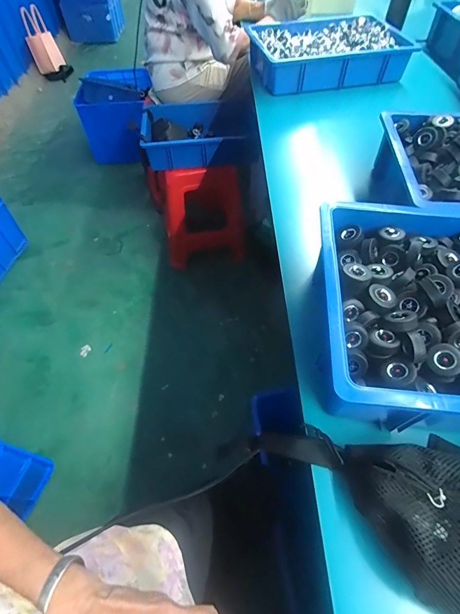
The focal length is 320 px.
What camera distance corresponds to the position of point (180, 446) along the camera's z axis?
3.451 feet

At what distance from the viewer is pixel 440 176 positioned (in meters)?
0.533

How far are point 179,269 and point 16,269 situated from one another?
0.755 meters

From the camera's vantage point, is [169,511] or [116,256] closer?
[169,511]

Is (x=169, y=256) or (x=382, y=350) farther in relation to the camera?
(x=169, y=256)

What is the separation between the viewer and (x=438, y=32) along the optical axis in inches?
40.92

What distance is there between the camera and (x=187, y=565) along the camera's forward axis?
1.534 feet

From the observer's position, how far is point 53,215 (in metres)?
1.776

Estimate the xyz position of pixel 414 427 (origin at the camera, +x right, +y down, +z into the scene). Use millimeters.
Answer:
(231, 151, 399)

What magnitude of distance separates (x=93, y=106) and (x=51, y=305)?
3.663 ft

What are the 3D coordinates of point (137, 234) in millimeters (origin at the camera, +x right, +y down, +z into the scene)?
(-476, -373, 1644)

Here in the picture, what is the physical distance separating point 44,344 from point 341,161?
1302mm

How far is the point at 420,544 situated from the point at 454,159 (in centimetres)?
57.6

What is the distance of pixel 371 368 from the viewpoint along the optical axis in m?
0.381

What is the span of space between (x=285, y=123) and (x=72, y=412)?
4.011 ft

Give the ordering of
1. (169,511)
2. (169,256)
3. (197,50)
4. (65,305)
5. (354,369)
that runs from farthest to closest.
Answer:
(169,256) > (65,305) > (197,50) > (169,511) > (354,369)

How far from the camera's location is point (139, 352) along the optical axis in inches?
49.94

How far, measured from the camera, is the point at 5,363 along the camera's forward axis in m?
1.213

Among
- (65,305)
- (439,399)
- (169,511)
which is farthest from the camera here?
(65,305)

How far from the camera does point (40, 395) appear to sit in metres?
1.163

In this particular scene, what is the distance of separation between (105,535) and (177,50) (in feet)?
4.855

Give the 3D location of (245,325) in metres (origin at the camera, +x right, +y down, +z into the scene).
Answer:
(0.062, 0.075, 1.305)

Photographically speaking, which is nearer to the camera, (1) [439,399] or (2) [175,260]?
(1) [439,399]
